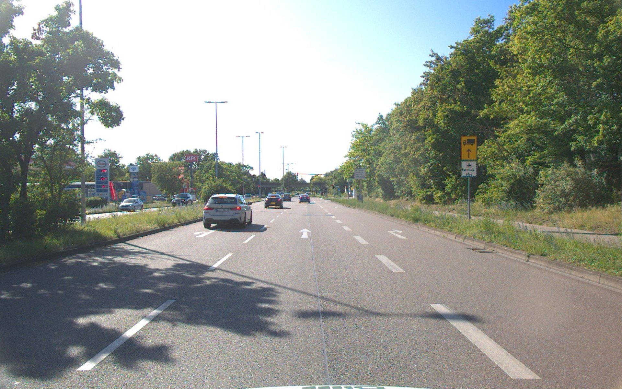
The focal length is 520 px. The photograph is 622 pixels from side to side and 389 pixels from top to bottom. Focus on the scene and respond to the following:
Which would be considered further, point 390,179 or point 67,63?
point 390,179

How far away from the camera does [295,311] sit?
274 inches

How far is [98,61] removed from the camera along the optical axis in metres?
15.7

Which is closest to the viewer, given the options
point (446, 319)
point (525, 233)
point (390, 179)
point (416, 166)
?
point (446, 319)

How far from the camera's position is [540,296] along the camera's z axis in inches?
318

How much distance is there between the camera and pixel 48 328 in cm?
612

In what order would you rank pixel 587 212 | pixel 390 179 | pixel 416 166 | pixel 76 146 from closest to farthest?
pixel 76 146
pixel 587 212
pixel 416 166
pixel 390 179

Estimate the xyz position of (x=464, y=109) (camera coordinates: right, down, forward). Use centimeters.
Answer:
(1038, -545, 3657)

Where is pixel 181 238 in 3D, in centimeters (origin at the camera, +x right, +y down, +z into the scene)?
(-468, 156, 1817)

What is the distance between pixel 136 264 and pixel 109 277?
1.84 metres

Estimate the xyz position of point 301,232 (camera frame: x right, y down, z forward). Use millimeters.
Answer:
(-591, 1582, 20825)

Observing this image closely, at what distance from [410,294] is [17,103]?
38.9ft

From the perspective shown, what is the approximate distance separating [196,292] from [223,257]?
457 centimetres

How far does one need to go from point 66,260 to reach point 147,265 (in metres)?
2.35

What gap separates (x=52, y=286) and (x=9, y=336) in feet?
10.8

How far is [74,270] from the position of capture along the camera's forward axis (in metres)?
10.6

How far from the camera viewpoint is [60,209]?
15.9 meters

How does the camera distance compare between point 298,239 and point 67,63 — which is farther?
point 298,239

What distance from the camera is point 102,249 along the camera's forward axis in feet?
47.2

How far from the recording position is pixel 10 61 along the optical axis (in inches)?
575

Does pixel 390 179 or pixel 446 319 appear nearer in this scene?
pixel 446 319

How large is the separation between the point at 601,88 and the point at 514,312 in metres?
17.6

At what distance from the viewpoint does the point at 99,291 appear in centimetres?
839
